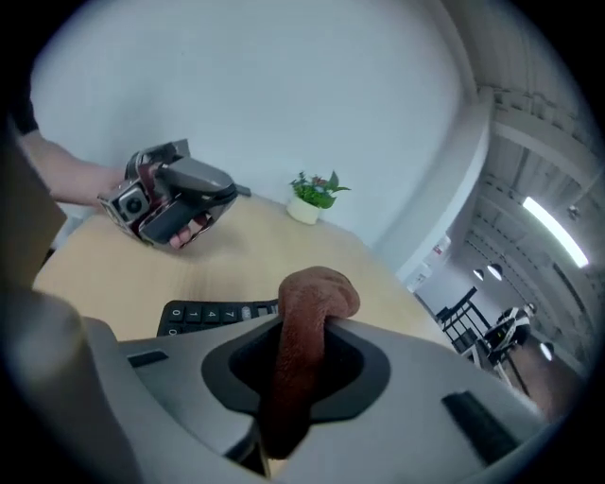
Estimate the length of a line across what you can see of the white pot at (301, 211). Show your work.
Real size ≈ 12.5 cm
Opposite edges: (289, 204), (317, 219)
Apparent size = sqrt((317 - 289)^2 + (219 - 204)^2) = 32 px
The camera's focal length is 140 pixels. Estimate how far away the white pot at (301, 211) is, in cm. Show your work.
Distance = focal length * real size / apparent size = 140 * 12.5 / 32 = 54.7 cm
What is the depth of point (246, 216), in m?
0.365
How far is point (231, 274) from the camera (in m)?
0.195
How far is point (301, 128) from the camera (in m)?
0.469
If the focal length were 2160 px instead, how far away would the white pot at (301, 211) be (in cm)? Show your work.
Distance = focal length * real size / apparent size = 2160 * 12.5 / 32 = 843.8 cm
